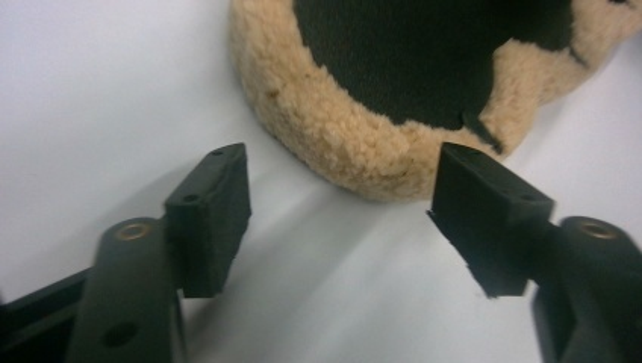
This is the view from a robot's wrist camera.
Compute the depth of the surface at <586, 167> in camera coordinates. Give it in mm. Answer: It's roughly 190 mm from the lens.
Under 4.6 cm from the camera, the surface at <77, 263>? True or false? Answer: false
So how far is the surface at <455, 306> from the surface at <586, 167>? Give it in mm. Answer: I get 132 mm.
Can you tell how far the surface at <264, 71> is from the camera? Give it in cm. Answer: I'd say 10.7 cm.
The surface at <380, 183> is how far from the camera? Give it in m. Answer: Estimated at 0.113 m.
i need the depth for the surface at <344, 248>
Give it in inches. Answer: 4.8 in or so.
